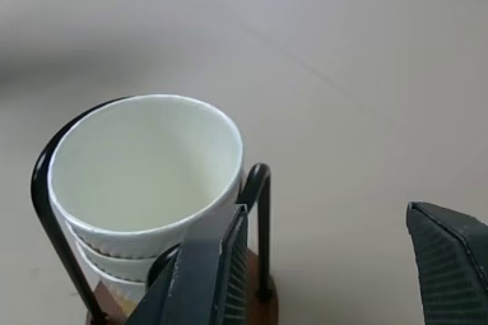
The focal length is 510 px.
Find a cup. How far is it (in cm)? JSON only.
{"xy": [148, 163], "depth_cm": 23.1}
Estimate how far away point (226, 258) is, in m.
0.075
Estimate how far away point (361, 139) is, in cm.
37.3
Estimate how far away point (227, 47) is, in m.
0.455
